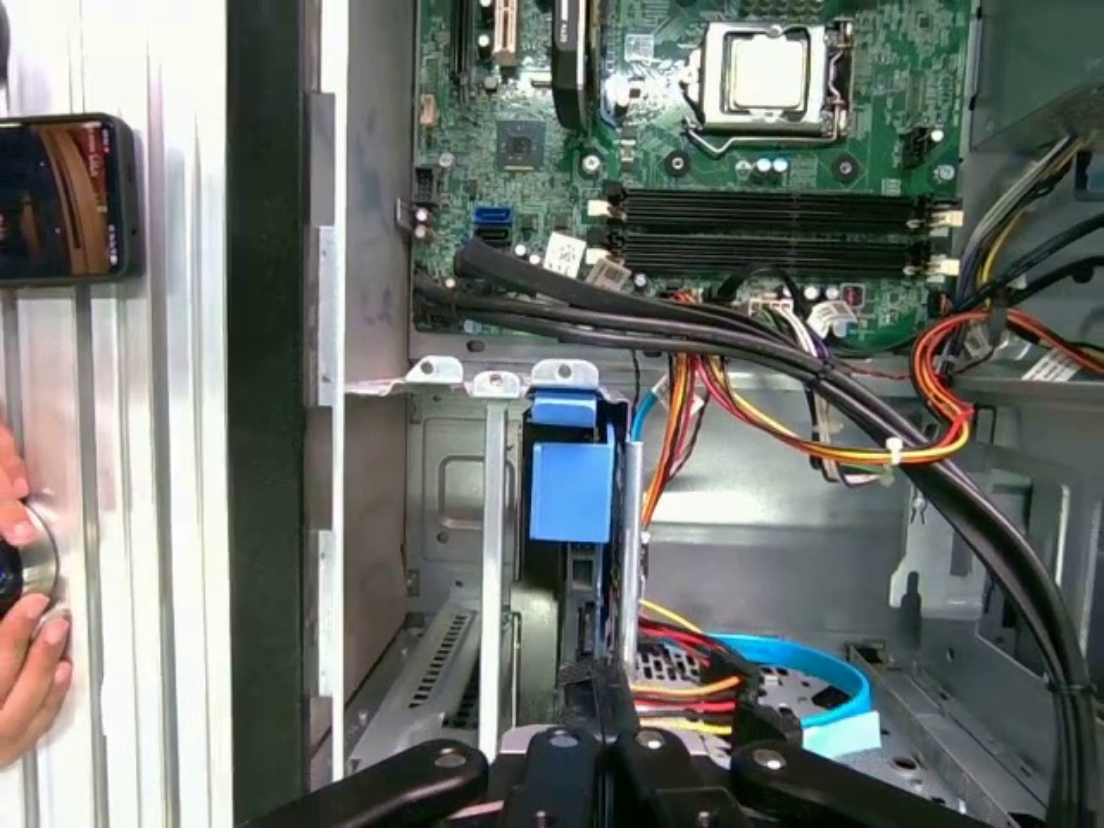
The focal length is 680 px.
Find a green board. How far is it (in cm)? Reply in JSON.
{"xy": [909, 42], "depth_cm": 29.8}
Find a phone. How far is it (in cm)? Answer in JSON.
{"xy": [66, 164], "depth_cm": 32.4}
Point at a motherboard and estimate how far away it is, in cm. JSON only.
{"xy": [746, 154], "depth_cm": 30.6}
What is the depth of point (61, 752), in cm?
36.5
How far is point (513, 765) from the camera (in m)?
0.11
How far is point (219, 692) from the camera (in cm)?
35.7
